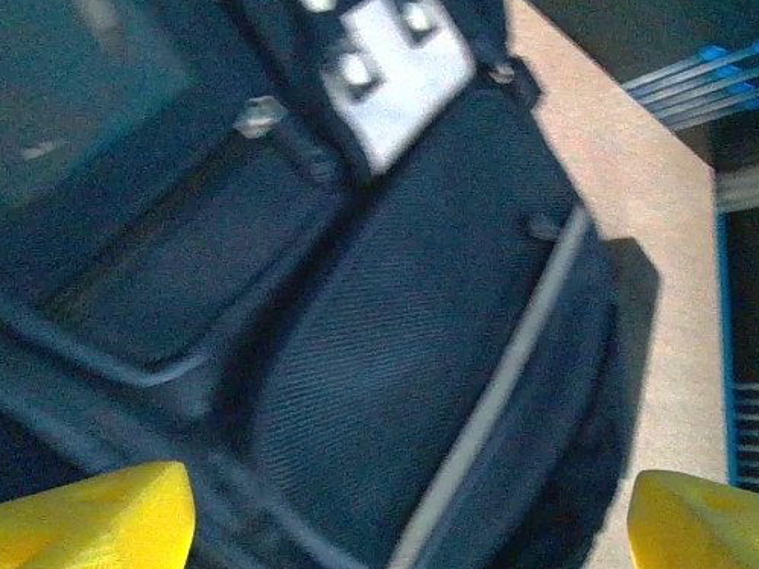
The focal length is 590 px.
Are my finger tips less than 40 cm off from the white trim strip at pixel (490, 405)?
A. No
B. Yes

B. Yes

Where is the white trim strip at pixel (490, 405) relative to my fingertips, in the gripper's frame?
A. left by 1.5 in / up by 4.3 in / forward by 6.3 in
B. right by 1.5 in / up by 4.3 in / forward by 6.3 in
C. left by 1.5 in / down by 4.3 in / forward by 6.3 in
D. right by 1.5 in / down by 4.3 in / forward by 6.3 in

D. right by 1.5 in / down by 4.3 in / forward by 6.3 in

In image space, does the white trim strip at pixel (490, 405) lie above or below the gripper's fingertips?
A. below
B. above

B. above

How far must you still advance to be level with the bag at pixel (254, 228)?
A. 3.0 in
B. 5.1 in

B. 5.1 in

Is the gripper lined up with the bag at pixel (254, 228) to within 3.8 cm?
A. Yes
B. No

B. No

